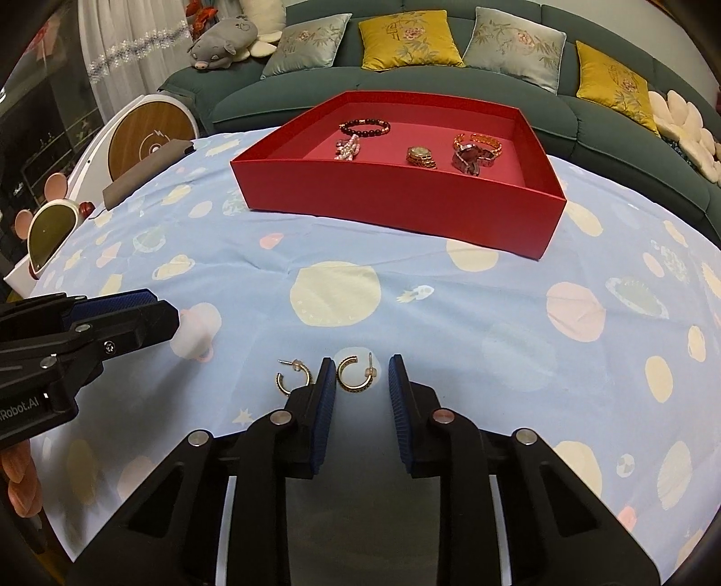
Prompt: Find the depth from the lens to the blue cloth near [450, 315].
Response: Estimated at 0.140 meters.

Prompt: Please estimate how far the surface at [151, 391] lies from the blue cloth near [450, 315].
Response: Roughly 0.181 meters in a straight line.

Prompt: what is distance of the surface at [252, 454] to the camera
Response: Close to 0.060 meters.

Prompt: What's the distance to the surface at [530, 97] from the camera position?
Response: That's 0.566 meters.

